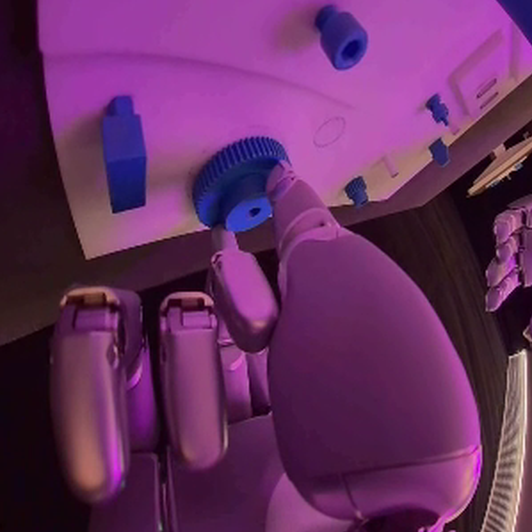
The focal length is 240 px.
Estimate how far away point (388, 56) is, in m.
0.093
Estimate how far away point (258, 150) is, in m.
0.112
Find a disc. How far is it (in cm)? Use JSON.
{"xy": [239, 184], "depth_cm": 11.8}
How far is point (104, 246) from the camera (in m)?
0.118
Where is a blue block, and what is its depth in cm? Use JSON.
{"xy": [125, 155], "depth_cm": 5.5}
